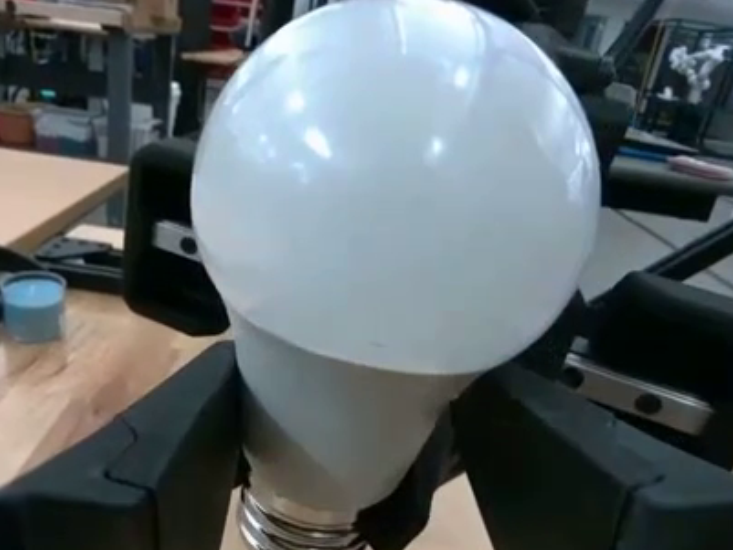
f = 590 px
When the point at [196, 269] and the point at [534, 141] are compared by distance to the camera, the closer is the point at [534, 141].
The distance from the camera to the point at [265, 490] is 106 mm.
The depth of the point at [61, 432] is 370 mm.
